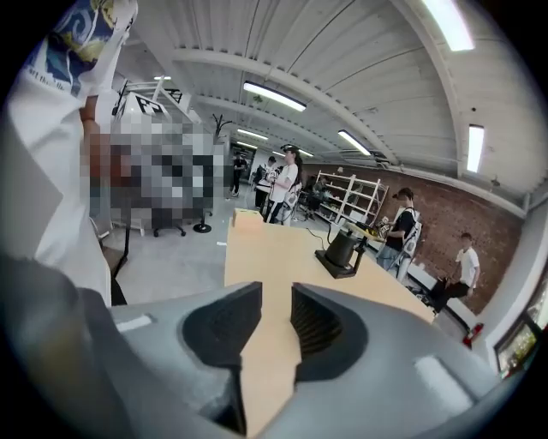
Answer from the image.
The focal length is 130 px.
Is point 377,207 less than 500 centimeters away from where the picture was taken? yes
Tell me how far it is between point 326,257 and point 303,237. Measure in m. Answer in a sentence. The direct distance between point 326,257 and point 303,237 works out to 0.27 meters.
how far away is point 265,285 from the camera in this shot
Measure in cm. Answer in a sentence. From the lens, point 265,285 is about 40 centimeters away.
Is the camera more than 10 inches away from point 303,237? yes
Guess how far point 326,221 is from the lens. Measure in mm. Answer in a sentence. From the lens, point 326,221 is about 4642 millimeters away.
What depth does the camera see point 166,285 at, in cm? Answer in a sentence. Seen from the camera, point 166,285 lies at a depth of 86 centimeters.
